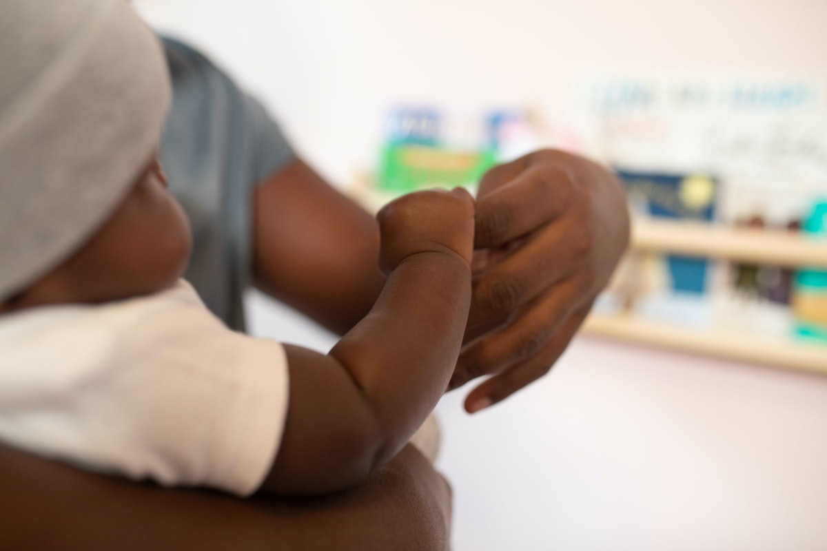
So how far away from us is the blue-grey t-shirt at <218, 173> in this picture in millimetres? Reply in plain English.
The blue-grey t-shirt at <218, 173> sits about 752 mm away.

